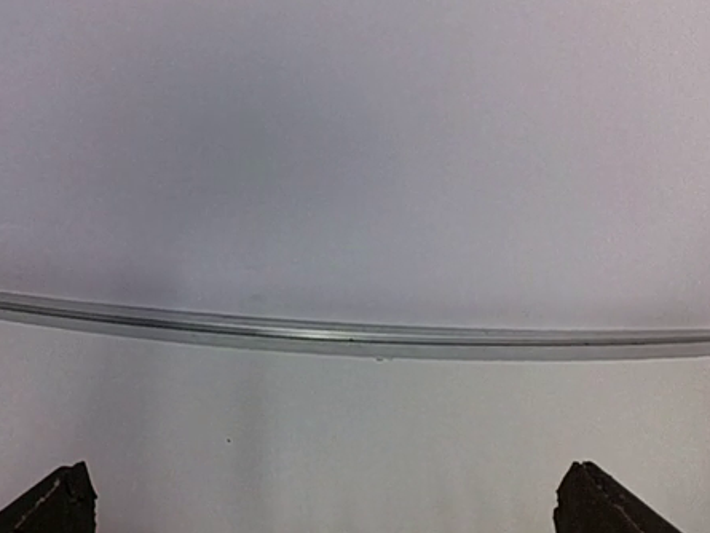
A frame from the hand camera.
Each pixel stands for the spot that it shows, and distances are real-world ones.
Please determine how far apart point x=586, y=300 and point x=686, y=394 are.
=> approximately 15.4cm
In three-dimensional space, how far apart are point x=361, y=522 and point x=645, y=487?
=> approximately 25.2cm
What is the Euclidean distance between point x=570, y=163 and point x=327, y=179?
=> approximately 18.5cm
